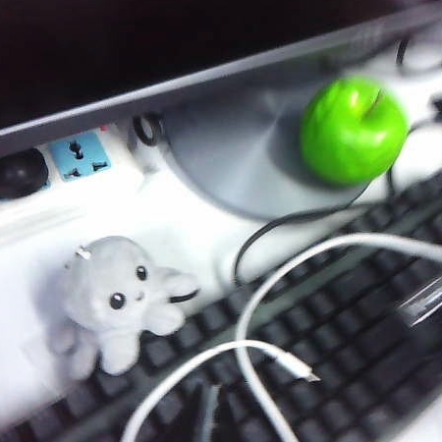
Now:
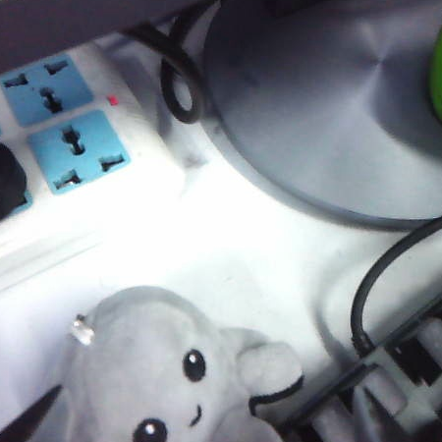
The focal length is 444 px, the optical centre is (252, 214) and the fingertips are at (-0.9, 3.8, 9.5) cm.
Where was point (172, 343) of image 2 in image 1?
[131, 260]
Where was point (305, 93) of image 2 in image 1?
[226, 133]
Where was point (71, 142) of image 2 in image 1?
[74, 151]
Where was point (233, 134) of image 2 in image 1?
[177, 155]
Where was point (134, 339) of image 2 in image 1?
[112, 256]
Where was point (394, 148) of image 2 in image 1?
[276, 174]
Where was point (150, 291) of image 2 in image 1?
[121, 237]
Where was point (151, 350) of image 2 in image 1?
[121, 262]
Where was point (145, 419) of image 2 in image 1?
[115, 292]
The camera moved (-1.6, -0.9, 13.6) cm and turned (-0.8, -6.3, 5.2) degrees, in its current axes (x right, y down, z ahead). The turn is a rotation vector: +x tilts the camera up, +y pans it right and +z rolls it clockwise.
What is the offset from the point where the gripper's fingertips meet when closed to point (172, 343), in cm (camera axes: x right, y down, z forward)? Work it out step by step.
Match in image 1: (131, 260)
Lens distortion: small
With the camera's turn undone = (131, 260) rotated by (0.8, 6.3, -5.2) degrees = (186, 261)
Disparity in y = 261 - 343 = -82 px
Pixels from centre = 261 - 214 = 47 px
Depth = (focal length × move down - pixels from centre × move ahead) / disparity = (444 × (-0.9) - 47 × 13.6) / (-82) = (-399.6 - 639.2) / (-82) = -1038.8 / (-82) = 12.7 cm
Right of the camera = (x - centre x) × depth / focal length = (172 - 252) × 12.7 / 444 = -2.3 cm
Down from the camera = (y - centre y) × depth / focal length = (343 - 214) × 12.7 / 444 = 3.7 cm
Offset = (right, down, depth) - fingertips = (-2.3, 3.7, 12.7) - (-0.9, 3.8, 9.5) = (-1.4, -0.1, 3.2) cm
Between the fingers? no
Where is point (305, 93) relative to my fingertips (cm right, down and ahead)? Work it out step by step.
Match in image 1: (226, 133)
Lens distortion: small
With the camera's turn undone = (226, 133) rotated by (0.8, 6.3, -5.2) degrees = (267, 127)
Disparity in x = 267 - 305 = -38 px
Pixels from centre = 267 - 252 = 15 px
Depth = (focal length × move right - pixels from centre × move ahead) / disparity = (444 × (-1.6) - 15 × 13.6) / (-38) = (-710.4 - 204) / (-38) = -914.4 / (-38) = 24.1 cm
Right of the camera = (x - centre x) × depth / focal length = (305 - 252) × 24.1 / 444 = 2.9 cm
Down from the camera = (y - centre y) × depth / focal length = (93 - 214) × 24.1 / 444 = -6.6 cm
Offset = (right, down, depth) - fingertips = (2.9, -6.6, 24.1) - (-0.9, 3.8, 9.5) = (3.8, -10.4, 14.6) cm
Between the fingers? no
